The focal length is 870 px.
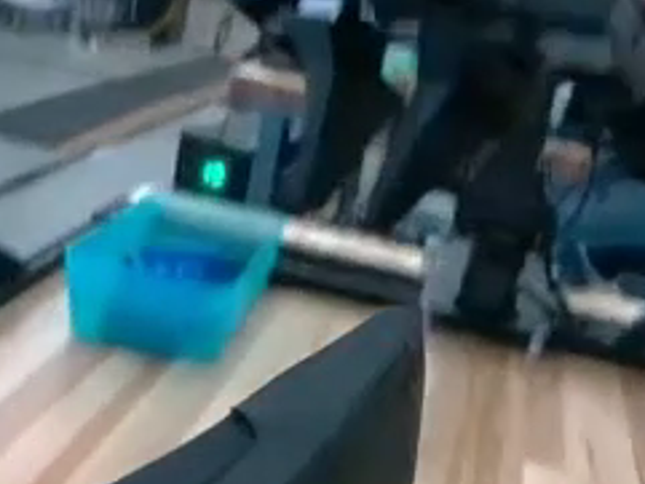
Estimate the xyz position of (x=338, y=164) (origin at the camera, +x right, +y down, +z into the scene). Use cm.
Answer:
(0.7, -3.0, 34.1)

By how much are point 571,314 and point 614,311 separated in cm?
10.2

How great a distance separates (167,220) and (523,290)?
33.6cm

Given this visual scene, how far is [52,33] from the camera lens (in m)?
6.073

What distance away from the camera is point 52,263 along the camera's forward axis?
79.2 centimetres

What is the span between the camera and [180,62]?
19.604 feet

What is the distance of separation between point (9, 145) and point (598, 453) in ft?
11.874

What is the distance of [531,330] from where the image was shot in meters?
0.797

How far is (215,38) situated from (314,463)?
656.2 cm

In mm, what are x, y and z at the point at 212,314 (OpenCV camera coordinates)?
(-75, 52, 676)

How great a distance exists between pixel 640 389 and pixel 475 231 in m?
0.213

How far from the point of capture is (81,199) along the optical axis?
137.55 inches

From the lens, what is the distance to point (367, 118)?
0.349 m

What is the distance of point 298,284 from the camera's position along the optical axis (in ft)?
2.789

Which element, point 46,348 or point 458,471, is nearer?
point 458,471

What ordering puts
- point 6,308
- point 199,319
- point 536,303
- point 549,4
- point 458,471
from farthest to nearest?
point 536,303, point 6,308, point 199,319, point 458,471, point 549,4

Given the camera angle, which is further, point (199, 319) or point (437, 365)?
point (437, 365)

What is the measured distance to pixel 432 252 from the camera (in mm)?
961

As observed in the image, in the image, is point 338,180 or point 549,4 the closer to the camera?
point 549,4

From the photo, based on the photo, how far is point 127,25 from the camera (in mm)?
6052

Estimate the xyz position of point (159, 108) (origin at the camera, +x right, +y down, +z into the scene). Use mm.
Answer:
(-836, -723, 4942)

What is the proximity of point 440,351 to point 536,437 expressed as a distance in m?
0.142

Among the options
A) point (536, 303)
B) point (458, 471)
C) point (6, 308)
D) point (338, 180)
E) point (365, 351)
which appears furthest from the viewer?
point (536, 303)
